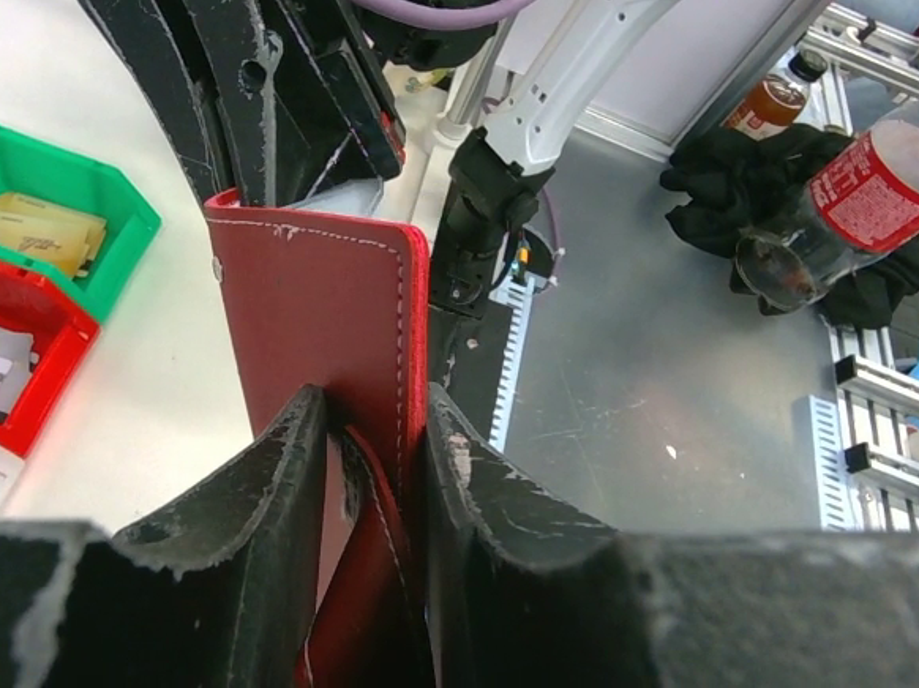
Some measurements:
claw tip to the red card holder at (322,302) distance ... 1 inch
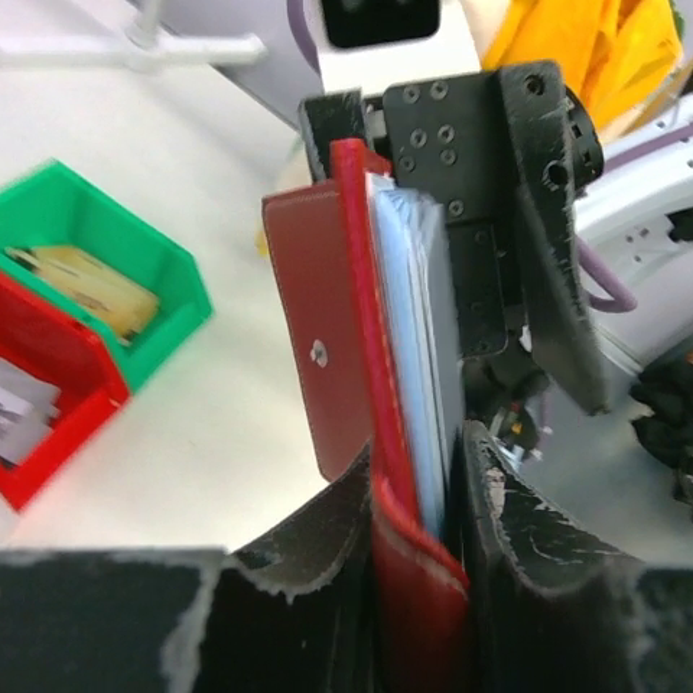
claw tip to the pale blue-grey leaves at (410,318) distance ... 2 inches
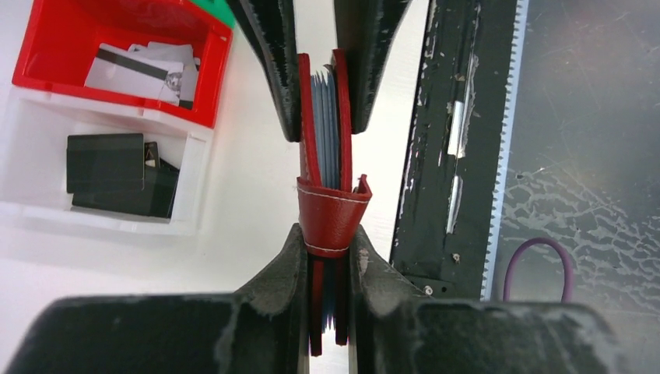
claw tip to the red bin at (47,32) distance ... 15 inches
